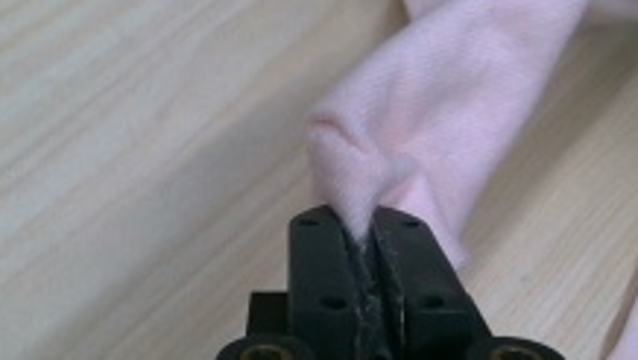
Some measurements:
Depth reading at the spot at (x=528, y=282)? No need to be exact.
Roughly 170mm
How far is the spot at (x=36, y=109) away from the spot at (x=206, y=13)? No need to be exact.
Roughly 53mm
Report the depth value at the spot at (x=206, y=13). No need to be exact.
Roughly 178mm
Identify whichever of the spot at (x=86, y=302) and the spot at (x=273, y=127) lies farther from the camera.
The spot at (x=273, y=127)
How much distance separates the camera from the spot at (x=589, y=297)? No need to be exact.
Roughly 173mm
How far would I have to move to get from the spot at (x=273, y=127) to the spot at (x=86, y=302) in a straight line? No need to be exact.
Roughly 65mm
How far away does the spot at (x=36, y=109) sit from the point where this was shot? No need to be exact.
Roughly 156mm
